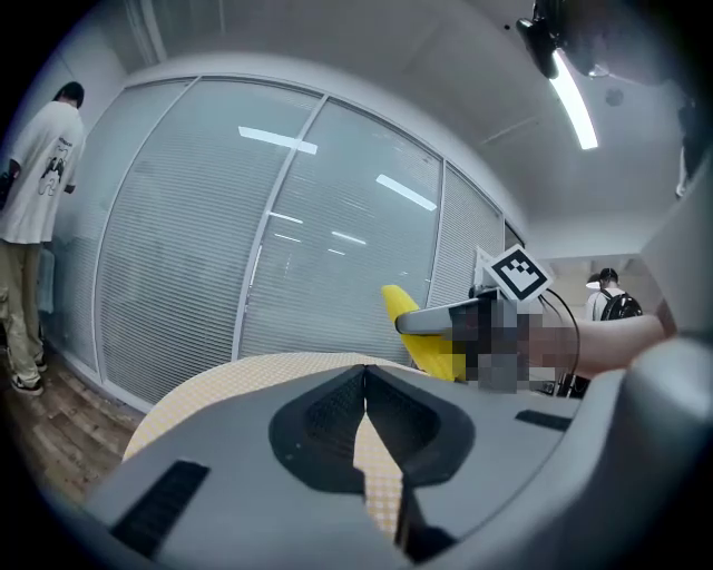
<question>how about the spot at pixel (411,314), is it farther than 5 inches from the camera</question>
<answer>yes</answer>
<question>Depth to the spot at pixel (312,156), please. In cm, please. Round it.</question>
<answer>81 centimetres</answer>
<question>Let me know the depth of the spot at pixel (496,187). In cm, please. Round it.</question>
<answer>156 centimetres</answer>
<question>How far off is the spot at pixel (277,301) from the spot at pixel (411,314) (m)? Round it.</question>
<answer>0.75 metres</answer>
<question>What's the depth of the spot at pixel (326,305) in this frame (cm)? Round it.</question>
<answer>86 centimetres</answer>
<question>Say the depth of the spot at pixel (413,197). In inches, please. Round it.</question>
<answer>42 inches</answer>
